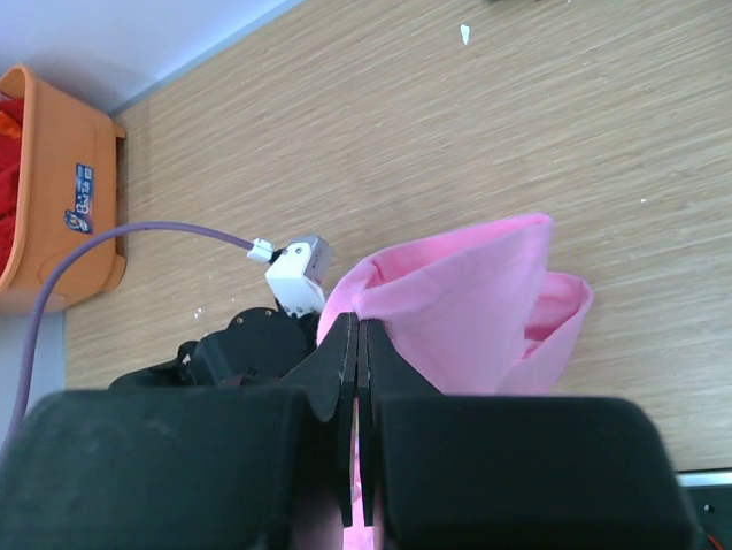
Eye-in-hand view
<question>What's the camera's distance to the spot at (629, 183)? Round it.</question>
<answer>About 43 cm.</answer>
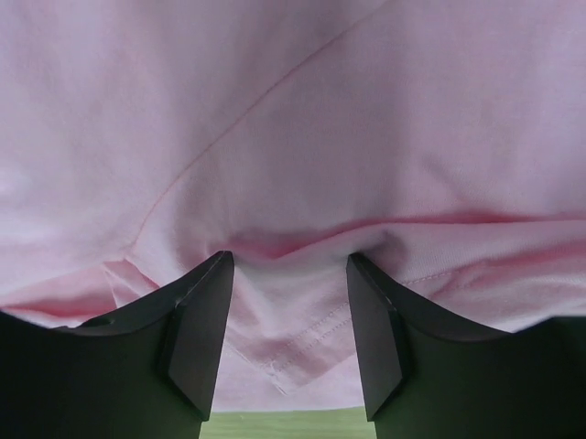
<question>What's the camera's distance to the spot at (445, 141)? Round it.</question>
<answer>About 12 cm.</answer>
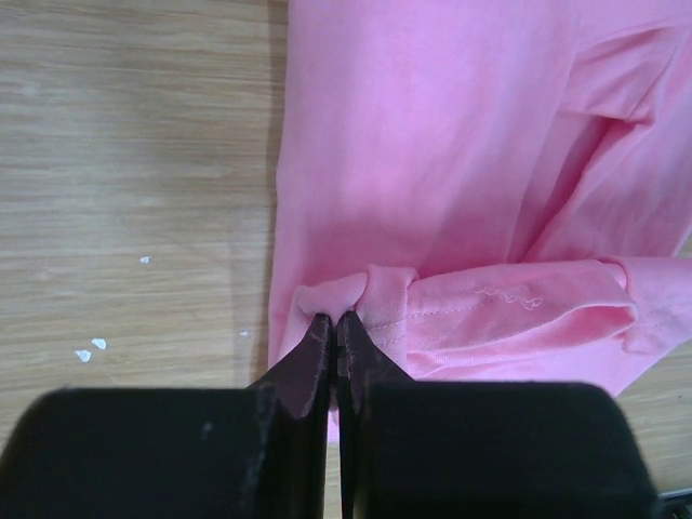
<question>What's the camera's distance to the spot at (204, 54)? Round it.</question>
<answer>About 14 cm.</answer>
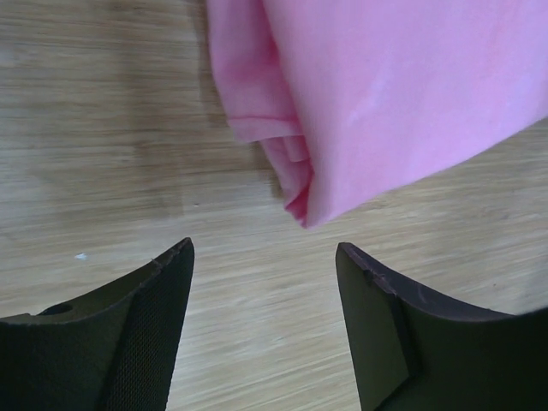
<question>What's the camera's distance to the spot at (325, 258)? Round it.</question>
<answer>About 22 cm.</answer>
